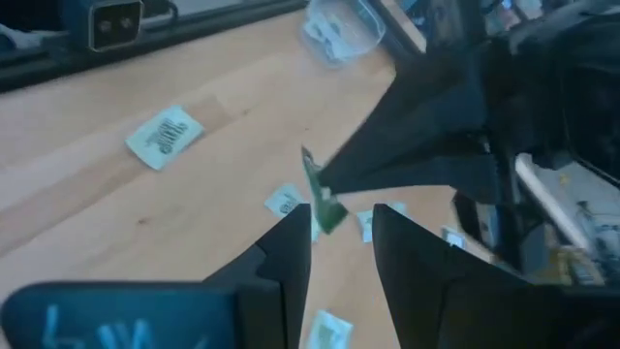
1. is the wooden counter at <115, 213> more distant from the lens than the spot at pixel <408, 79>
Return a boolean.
true
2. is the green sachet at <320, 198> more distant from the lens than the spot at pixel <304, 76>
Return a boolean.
false
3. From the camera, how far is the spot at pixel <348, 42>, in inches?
18.5 inches
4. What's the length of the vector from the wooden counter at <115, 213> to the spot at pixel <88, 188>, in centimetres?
2.5 centimetres
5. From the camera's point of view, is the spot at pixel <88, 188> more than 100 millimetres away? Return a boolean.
true
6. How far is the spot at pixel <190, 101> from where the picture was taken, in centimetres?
29.2 centimetres
